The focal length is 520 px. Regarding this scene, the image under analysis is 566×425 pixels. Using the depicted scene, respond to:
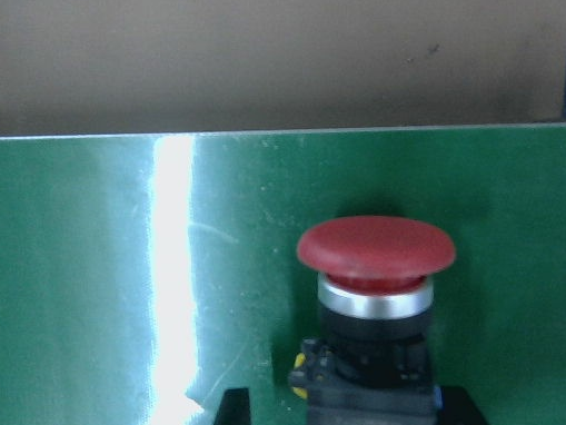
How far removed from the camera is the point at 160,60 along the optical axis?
22.9 centimetres

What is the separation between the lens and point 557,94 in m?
0.199

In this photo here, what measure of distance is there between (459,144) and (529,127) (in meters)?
0.019

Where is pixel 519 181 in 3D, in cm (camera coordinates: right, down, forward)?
(6.5, -0.8, 14.0)

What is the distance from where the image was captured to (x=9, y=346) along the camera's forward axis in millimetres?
181

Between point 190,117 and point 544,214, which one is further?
point 190,117

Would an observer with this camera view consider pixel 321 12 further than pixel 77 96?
No

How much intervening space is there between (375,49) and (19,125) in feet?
0.543

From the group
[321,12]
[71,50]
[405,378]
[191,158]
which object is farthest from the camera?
[71,50]

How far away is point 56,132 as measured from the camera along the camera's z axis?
243 mm

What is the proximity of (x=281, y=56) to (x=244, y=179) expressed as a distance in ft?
0.277

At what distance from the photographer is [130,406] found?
0.572ft

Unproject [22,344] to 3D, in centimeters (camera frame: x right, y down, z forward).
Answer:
(-8.9, 4.5, 18.0)

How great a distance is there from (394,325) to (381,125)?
0.106 meters

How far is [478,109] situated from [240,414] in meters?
0.147

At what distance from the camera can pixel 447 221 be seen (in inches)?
5.74

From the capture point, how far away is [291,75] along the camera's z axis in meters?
0.218

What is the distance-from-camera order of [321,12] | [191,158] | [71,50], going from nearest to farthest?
[191,158], [321,12], [71,50]

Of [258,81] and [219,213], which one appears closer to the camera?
[219,213]

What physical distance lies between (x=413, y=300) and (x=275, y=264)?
4.6 centimetres

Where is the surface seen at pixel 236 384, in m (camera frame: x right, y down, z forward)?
(-0.015, 0.055, 0.166)

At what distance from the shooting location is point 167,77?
229 millimetres

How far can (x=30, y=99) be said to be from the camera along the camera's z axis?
0.243m
